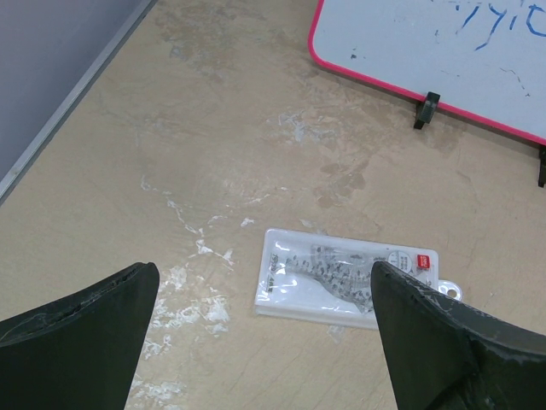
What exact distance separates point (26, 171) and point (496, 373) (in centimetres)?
43.1

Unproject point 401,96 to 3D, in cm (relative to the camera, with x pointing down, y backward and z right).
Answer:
(-12.5, -42.2, 15.0)

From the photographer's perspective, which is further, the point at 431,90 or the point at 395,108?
the point at 395,108

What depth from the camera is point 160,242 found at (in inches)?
13.79

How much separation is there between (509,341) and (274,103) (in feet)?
1.208

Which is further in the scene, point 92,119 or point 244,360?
point 92,119

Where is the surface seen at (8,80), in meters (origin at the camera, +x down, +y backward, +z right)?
(-0.116, -0.346, -0.246)

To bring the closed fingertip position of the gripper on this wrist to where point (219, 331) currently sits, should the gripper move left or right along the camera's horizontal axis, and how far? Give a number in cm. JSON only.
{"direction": "left", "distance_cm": 4.4}

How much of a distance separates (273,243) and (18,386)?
0.950 feet

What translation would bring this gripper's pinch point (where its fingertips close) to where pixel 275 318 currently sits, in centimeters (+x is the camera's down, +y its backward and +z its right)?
(7.7, -18.8, 0.7)

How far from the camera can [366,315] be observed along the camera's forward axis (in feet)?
1.114

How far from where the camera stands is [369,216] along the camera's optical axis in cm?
37.3

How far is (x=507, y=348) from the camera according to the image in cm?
6.4

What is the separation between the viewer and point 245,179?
0.377 m

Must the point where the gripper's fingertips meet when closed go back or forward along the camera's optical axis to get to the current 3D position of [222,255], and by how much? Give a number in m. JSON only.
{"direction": "forward", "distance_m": 0.202}

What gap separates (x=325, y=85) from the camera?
42.0 centimetres

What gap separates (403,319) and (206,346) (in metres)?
0.253

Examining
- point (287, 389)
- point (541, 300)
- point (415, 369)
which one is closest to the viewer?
point (415, 369)

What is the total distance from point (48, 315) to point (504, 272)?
1.321ft

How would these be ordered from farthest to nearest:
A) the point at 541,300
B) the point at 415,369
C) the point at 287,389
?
the point at 541,300 → the point at 287,389 → the point at 415,369

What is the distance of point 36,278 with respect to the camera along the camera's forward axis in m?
0.332

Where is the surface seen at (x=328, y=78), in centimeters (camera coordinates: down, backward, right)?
(-14.6, -42.3, 6.4)

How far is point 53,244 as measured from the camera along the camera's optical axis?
0.343 m

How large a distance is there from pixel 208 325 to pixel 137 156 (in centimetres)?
18.2

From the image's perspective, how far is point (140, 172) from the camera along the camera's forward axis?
37.1 centimetres

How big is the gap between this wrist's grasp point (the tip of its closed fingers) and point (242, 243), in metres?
0.209

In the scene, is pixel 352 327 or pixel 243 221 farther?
pixel 243 221
